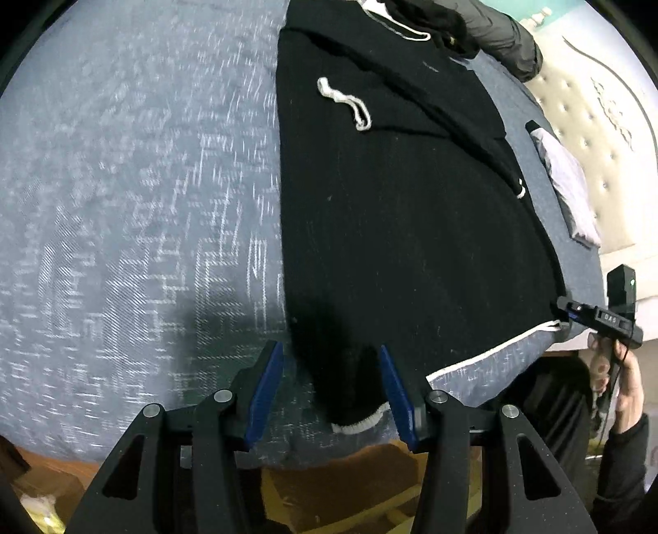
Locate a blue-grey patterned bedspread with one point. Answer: (123, 205)
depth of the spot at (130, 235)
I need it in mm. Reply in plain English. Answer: It's 110 millimetres away.
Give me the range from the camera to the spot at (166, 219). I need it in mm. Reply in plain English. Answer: The camera is 121 millimetres from the spot at (166, 219).
